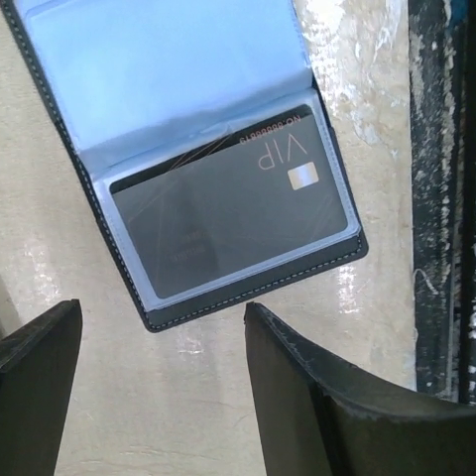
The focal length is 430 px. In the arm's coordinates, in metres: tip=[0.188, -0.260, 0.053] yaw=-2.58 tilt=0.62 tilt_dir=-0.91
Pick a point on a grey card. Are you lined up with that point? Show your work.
Grey card: pixel (233, 213)
Spot straight below the gripper: (170, 280)
Offset right in the image ≈ 0.025 m
Offset up in the image ≈ 0.029 m
Image right, in the arm's axes = (cos(yaw), sin(yaw)) = (cos(-2.58), sin(-2.58)) = (-0.846, -0.533)
Image up, in the arm's axes = (-sin(yaw), cos(yaw)) = (0.533, -0.846)
Move = offset right × image right + offset up × image up = 0.025 × (-0.846, -0.533) + 0.029 × (0.533, -0.846) = (-0.006, -0.038) m
New position = tip + move = (0.188, -0.260) + (-0.006, -0.038) = (0.182, -0.298) m
Length of the move = √((-0.006)² + (-0.038)²) = 0.038 m
Lined up (within 0.02 m)? 0.038 ≥ 0.02, so no
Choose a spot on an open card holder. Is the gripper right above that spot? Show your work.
Open card holder: pixel (263, 287)
Spot straight below the gripper: (170, 280)
Offset right in the image ≈ 0.040 m
Offset up in the image ≈ -0.005 m
Image right, in the arm's axes = (cos(yaw), sin(yaw)) = (cos(-2.58), sin(-2.58)) = (-0.846, -0.533)
Image up, in the arm's axes = (-sin(yaw), cos(yaw)) = (0.533, -0.846)
Move = offset right × image right + offset up × image up = 0.040 × (-0.846, -0.533) + (-0.005) × (0.533, -0.846) = (-0.037, -0.017) m
New position = tip + move = (0.188, -0.260) + (-0.037, -0.017) = (0.151, -0.277) m
Length of the move = √((-0.037)² + (-0.017)²) = 0.041 m
Lined up (within 0.02 m)? 0.041 ≥ 0.02, so no
